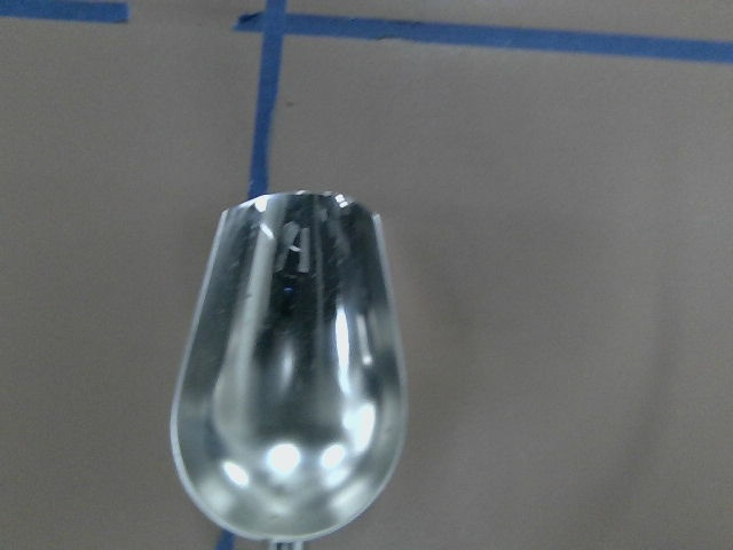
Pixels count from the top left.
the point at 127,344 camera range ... 10.5 in
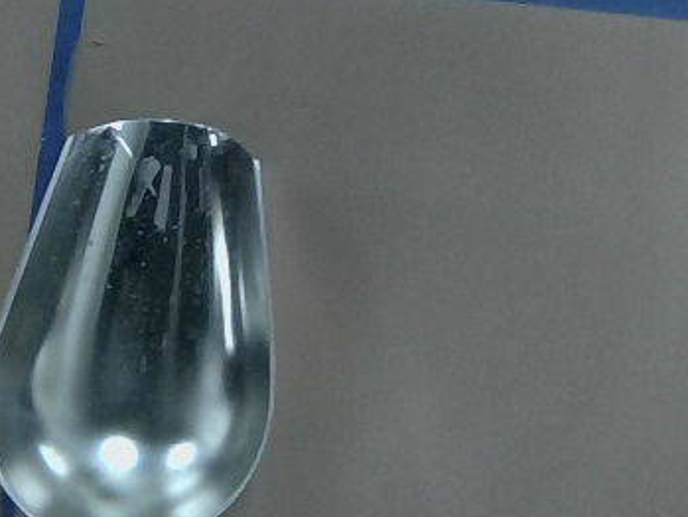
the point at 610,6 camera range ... 13.6 in
